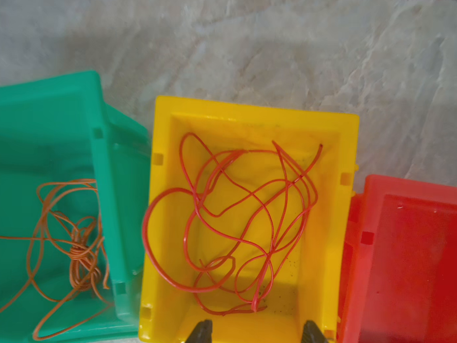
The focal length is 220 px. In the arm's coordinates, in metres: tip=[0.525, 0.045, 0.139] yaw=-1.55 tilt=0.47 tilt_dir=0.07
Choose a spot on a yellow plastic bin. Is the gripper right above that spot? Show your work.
Yellow plastic bin: at (257, 108)
Where the gripper would land: (259, 262)
Offset right in the picture ≈ -0.001 m
Offset up in the picture ≈ 0.104 m
Picture right, in the arm's axes = (cos(yaw), sin(yaw)) = (cos(-1.55), sin(-1.55)) = (0.021, -1.000)
Picture up, in the arm's axes = (-sin(yaw), cos(yaw)) = (1.000, 0.021)
Move = offset right · picture right + offset up · picture up = -0.001 · (0.021, -1.000) + 0.104 · (1.000, 0.021) = (0.104, 0.003) m
Goal = tip + move = (0.525, 0.045) + (0.104, 0.003) = (0.629, 0.048) m
Length of the move = √(0.104² + 0.003²) = 0.104 m
Lined up (within 0.02 m)? 0.104 ≥ 0.02, so no
